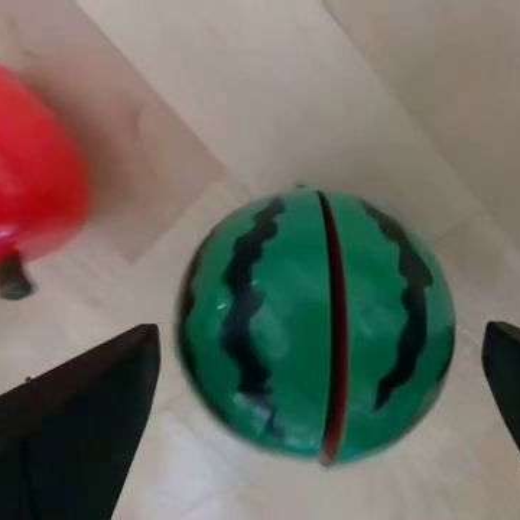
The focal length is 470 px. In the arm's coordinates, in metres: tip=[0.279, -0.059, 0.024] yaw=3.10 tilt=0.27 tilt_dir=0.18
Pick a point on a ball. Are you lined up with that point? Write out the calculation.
Ball: pixel (314, 325)
Going straight down, the gripper lands at: (320, 341)
Error right in the image ≈ 0.002 m
Error up in the image ≈ 0.019 m
Image right, in the arm's axes = (cos(yaw), sin(yaw)) = (cos(3.10), sin(3.10)) = (-0.999, 0.042)
Image up, in the arm's axes = (-sin(yaw), cos(yaw)) = (-0.042, -0.999)
Move = error right · image right + error up · image up = 0.002 · (-0.999, 0.042) + 0.019 · (-0.042, -0.999) = (-0.003, -0.019) m
Goal = tip + move = (0.279, -0.059) + (-0.003, -0.019) = (0.276, -0.078) m
Distance to move = √((-0.003)² + (-0.019)²) = 0.019 m
Lined up (within 0.02 m)? 0.019 < 0.02, so yes
